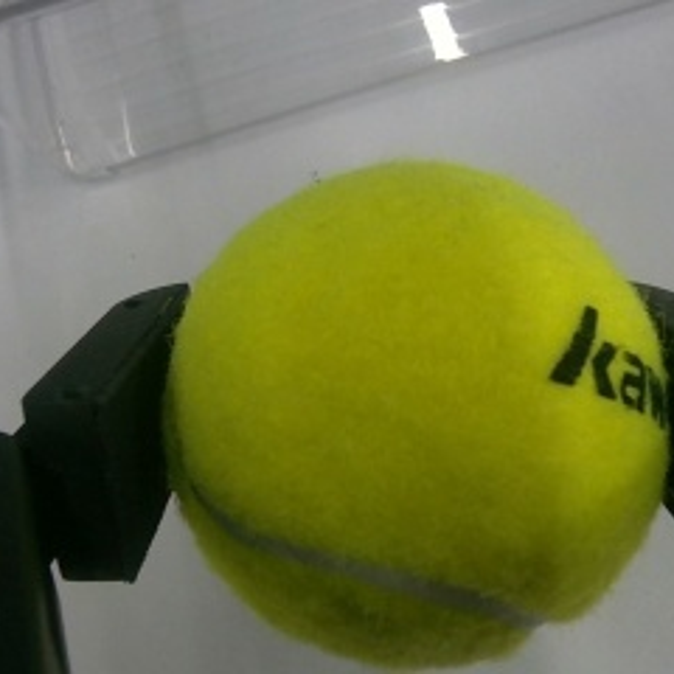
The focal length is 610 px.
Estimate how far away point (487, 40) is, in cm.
19.3
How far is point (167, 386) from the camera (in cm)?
8.4
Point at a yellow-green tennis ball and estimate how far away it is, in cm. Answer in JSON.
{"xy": [417, 414], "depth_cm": 6.5}
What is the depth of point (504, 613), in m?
0.07
